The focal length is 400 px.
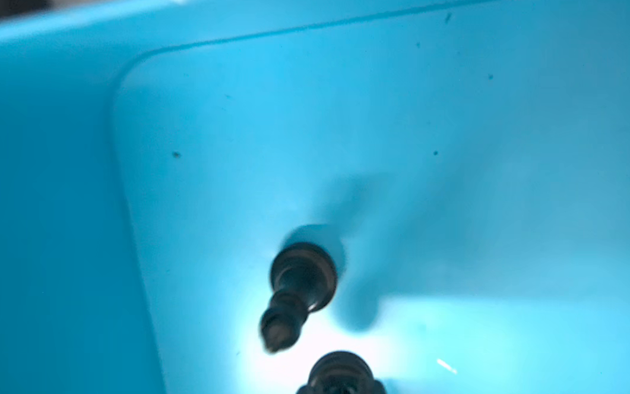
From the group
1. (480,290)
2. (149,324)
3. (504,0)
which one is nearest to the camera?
(504,0)

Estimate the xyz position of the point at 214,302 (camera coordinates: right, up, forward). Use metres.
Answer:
(-0.031, -0.030, 0.128)

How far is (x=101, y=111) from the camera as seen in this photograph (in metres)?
0.116

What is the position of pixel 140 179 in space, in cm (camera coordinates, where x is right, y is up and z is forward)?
(-5.2, 0.5, 12.2)

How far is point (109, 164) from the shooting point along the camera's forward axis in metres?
0.120

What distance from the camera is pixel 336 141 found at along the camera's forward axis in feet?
0.354

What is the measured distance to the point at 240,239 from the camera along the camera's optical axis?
0.121 metres

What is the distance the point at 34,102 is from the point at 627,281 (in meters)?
0.150

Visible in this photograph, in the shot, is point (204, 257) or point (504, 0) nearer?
point (504, 0)

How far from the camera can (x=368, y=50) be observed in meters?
0.100

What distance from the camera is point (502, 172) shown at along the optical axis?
0.333ft

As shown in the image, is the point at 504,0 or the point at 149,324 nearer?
the point at 504,0

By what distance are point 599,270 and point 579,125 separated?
3.7cm

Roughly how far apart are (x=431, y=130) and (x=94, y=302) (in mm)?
98

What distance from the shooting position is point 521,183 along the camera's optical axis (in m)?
0.101

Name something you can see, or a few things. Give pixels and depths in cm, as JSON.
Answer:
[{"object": "blue tray", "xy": [27, 191], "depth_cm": 9.2}]

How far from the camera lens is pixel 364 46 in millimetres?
100

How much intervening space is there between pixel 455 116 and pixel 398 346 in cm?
6.5
